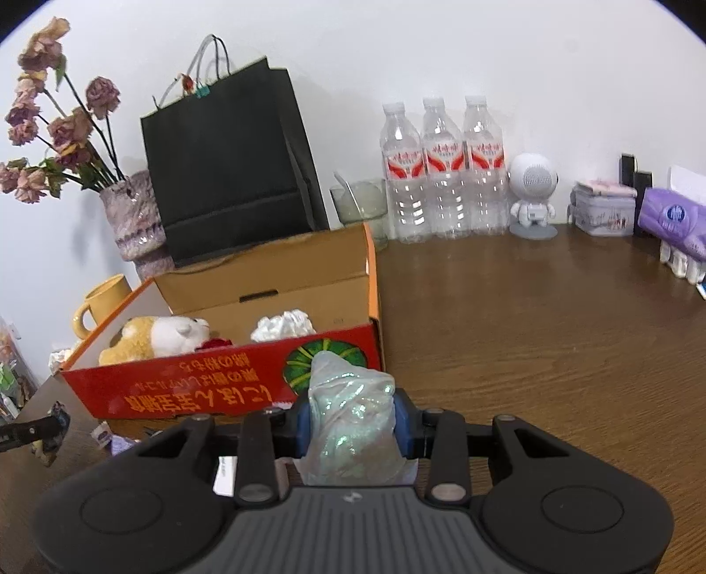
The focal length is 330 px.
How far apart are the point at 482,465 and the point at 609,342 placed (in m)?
0.178

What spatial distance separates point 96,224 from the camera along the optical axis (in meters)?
0.604

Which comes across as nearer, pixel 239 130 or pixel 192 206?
pixel 239 130

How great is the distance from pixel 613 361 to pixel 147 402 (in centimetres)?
40.6

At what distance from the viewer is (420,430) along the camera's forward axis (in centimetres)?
9.5

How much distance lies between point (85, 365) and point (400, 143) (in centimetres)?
50.7

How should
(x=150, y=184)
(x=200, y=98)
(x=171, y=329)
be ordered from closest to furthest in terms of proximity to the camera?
(x=171, y=329)
(x=200, y=98)
(x=150, y=184)

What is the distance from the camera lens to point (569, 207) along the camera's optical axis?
0.474 m

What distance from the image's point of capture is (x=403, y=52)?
38.8 cm

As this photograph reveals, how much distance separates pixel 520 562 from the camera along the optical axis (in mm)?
35

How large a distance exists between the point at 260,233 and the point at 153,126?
26.9 centimetres

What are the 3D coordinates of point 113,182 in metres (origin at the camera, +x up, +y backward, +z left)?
(0.239, -0.427, 0.427)

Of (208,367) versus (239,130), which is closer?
(208,367)

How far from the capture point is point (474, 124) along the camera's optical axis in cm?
40.6

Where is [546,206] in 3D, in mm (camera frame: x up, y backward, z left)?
(180, -443, -310)

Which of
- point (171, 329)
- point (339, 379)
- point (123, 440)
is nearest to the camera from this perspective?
point (339, 379)

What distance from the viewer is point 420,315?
33.0 centimetres

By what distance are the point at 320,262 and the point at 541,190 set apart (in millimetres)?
351

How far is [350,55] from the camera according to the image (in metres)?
0.400

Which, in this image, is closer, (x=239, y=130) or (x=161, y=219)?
(x=239, y=130)

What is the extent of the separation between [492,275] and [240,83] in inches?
16.67

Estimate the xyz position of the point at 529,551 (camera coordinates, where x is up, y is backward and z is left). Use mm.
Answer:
(-37, -36, -27)

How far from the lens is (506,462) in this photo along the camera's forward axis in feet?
0.218
